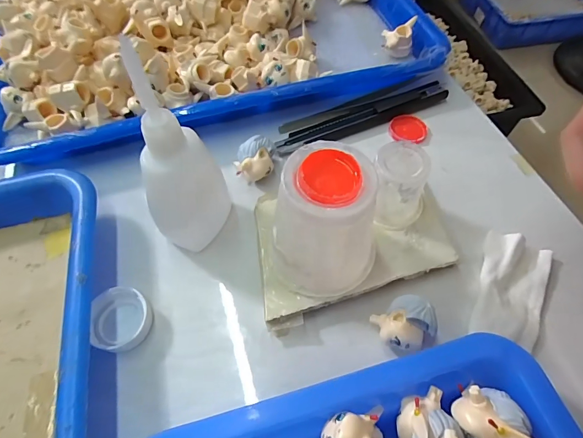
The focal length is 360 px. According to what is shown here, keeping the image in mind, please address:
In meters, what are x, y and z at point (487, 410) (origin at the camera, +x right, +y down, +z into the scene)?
(0.075, 0.073, 0.139)

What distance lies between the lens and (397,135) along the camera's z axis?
252 mm

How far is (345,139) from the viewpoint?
252 mm

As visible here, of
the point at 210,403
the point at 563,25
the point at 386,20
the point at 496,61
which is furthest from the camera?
the point at 563,25

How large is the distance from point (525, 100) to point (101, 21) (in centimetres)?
62.6

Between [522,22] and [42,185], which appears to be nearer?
[42,185]

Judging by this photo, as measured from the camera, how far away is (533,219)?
21.8cm

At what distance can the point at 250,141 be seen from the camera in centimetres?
22.2

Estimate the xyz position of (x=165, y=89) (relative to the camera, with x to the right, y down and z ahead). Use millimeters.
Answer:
(-85, -87, 242)

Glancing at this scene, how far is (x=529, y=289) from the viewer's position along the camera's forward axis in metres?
0.190

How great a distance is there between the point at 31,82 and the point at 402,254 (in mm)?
265

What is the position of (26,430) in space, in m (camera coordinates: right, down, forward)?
(-0.116, 0.092, 0.158)

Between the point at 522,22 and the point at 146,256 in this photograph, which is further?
the point at 522,22

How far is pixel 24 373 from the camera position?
0.559 feet

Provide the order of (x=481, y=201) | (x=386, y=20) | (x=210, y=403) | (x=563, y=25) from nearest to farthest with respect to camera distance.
(x=210, y=403) < (x=481, y=201) < (x=386, y=20) < (x=563, y=25)

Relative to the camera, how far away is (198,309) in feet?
0.621

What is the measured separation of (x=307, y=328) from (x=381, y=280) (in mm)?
45

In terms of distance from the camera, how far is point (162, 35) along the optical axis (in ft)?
0.847

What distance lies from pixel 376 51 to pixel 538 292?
208 millimetres

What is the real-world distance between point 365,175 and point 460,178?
118 mm

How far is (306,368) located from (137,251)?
0.376 feet

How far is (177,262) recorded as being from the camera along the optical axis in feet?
0.662

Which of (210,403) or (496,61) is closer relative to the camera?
(210,403)
